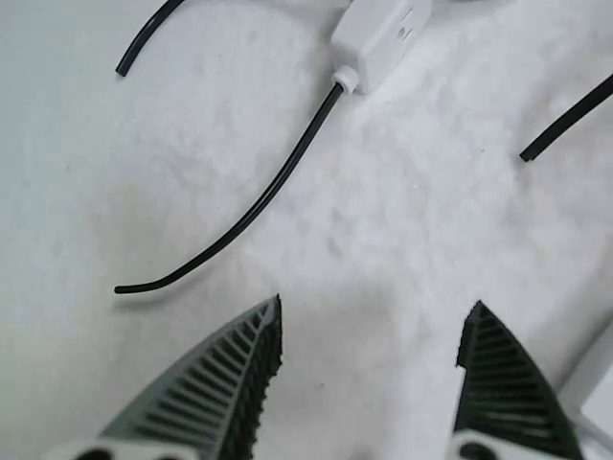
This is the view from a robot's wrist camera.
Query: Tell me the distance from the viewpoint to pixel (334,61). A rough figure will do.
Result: 0.16 m.
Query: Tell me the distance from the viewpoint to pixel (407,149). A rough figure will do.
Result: 0.16 m.
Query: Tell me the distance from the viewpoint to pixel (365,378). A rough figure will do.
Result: 0.15 m.
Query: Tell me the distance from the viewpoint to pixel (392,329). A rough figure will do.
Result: 0.15 m.
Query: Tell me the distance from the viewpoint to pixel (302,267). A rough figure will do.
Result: 0.16 m.
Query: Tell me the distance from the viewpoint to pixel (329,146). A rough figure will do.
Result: 0.17 m.
